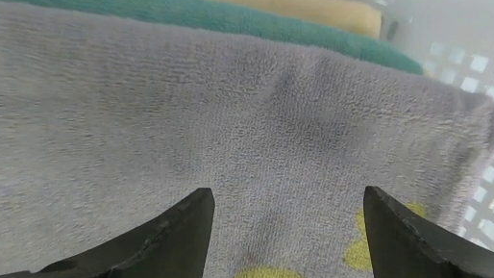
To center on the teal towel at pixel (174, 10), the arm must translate left.
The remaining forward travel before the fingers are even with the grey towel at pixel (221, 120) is 22 millimeters.
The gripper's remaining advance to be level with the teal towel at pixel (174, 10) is 53 millimeters.
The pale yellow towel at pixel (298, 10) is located 86 millimeters from the end effector's fingertips.
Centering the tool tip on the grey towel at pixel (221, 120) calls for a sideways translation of 26 millimeters left.
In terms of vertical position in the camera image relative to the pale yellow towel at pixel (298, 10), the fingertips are further down.
